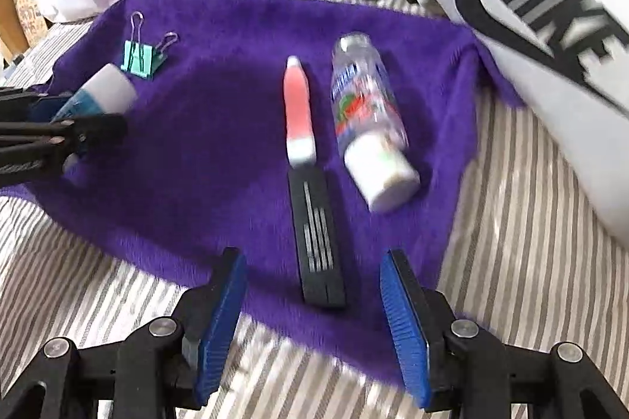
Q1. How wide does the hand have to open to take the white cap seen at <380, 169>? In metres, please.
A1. 0.03

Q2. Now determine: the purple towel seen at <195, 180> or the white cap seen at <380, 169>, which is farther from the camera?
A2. purple towel

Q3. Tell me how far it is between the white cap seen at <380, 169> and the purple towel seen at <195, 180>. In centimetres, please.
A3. 11

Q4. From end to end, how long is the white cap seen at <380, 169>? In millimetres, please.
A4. 41

